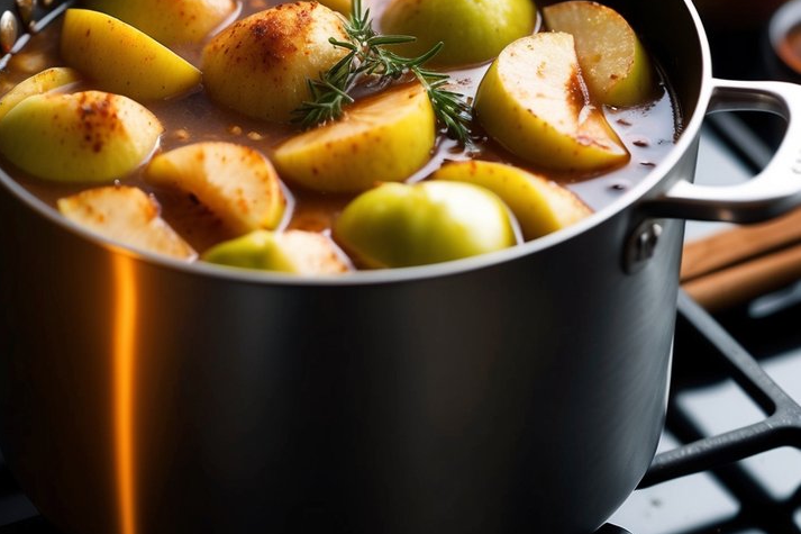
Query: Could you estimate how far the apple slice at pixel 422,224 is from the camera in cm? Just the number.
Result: 76.0
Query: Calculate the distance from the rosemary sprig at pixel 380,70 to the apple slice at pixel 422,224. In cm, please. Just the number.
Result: 10.5
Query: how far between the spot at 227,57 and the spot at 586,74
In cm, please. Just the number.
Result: 12.4
